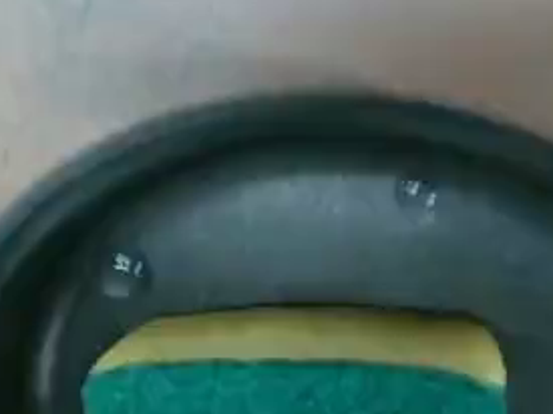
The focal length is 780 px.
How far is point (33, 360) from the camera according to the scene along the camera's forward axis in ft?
0.54

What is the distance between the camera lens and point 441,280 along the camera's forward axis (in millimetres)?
142

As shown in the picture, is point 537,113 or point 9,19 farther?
point 9,19

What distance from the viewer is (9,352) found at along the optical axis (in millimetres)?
157

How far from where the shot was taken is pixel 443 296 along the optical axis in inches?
5.63

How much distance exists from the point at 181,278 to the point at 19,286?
0.098 ft

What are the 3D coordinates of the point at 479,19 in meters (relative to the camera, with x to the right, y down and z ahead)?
(0.033, -0.030, 0.129)

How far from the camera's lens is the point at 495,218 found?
136 millimetres

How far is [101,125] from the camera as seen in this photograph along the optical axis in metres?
0.15

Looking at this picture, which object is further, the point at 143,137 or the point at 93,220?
the point at 93,220

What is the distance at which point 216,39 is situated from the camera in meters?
0.14

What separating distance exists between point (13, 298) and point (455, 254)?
0.08 m

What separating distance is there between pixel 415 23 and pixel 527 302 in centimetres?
5.3

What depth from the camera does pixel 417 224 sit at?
140 mm

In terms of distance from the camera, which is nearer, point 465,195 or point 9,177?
point 465,195

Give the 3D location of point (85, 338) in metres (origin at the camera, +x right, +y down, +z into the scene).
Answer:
(-0.039, 0.027, 0.163)

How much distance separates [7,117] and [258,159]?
0.169ft

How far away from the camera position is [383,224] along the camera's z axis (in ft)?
0.47

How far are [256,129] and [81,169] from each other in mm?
28

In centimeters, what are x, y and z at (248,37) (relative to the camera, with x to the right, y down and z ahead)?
(-0.4, -2.9, 14.1)

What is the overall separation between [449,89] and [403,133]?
2.0cm
